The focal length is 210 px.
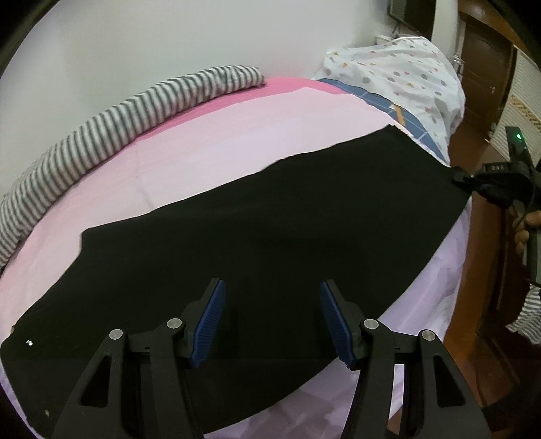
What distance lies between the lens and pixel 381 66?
0.57 meters

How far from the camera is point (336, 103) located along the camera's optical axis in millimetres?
390

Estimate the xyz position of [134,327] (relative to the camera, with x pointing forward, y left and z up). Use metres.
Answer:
(0.131, 0.113, -0.080)

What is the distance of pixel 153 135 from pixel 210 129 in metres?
0.13

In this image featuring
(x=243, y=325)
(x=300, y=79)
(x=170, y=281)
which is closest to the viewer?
(x=243, y=325)

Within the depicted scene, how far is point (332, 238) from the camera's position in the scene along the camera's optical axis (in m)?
0.18

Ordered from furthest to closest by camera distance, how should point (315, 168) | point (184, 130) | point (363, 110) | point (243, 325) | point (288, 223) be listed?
point (363, 110) > point (184, 130) > point (315, 168) > point (288, 223) > point (243, 325)

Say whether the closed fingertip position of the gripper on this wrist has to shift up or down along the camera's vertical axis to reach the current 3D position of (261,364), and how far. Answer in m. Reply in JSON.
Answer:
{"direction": "down", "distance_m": 0.054}

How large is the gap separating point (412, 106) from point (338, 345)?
789 millimetres

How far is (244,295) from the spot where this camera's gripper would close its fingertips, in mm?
30

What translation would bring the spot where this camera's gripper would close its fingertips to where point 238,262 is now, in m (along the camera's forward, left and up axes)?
(0.034, 0.026, 0.009)

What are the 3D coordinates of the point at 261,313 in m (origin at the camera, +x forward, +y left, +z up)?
(0.139, 0.007, -0.060)

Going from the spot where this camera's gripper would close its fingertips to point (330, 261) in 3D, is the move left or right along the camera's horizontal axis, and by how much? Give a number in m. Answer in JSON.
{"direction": "right", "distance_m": 0.048}

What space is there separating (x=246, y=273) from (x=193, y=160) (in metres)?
0.19

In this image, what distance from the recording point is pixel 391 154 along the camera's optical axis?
0.26 metres

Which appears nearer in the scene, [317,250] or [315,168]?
[317,250]

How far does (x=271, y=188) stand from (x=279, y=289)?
11.1 centimetres

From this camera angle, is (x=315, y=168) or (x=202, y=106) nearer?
(x=315, y=168)

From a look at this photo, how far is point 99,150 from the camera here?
10.63 inches

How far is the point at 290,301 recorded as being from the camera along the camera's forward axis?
14.5 cm

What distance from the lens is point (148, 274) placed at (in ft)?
0.52

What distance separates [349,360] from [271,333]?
78mm

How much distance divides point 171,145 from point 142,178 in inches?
3.25

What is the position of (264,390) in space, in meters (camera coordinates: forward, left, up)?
(0.107, 0.004, -0.105)

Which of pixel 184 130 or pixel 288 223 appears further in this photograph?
pixel 184 130

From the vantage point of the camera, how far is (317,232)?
0.597ft

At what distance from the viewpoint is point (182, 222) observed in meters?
0.19
